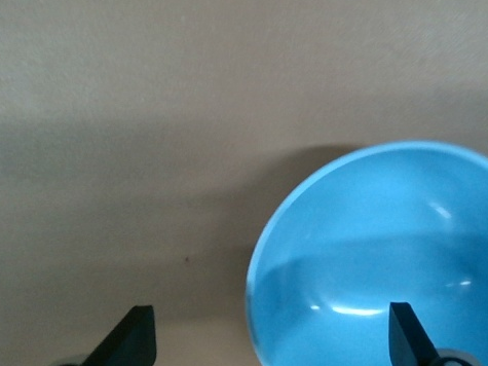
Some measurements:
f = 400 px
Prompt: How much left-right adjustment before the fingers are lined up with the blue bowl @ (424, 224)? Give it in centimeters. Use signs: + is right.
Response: 7.8

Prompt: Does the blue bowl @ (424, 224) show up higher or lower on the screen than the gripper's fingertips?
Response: higher

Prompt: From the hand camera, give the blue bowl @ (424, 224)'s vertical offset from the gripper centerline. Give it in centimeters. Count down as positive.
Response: -2.4

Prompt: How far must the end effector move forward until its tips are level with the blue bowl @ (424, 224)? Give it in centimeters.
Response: 5.2

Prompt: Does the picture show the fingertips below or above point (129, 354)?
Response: above

